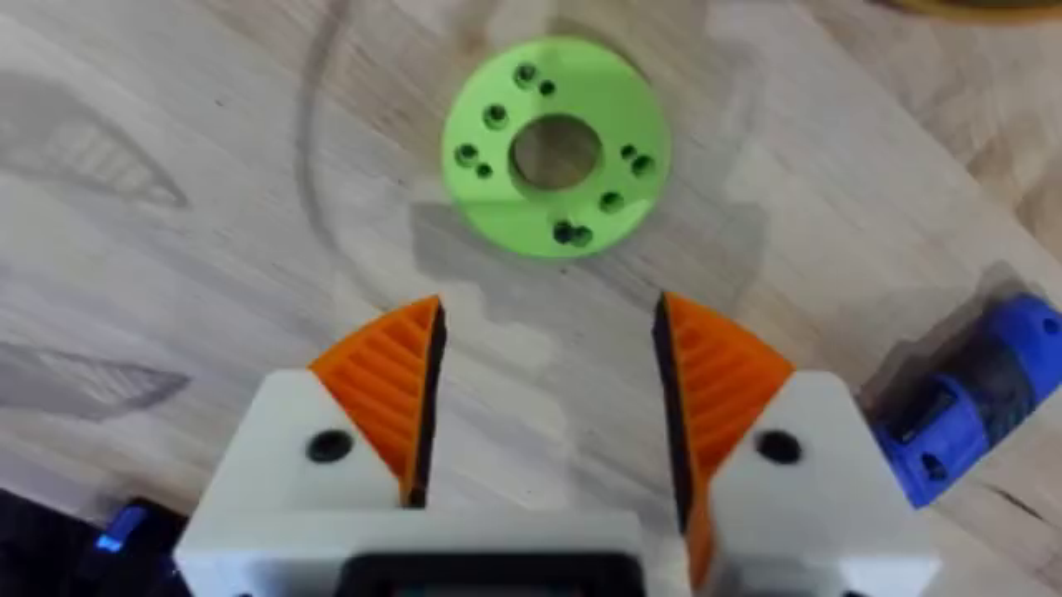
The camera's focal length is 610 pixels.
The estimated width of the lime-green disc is 8.6cm.
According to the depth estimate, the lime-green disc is 22.1cm from the camera.
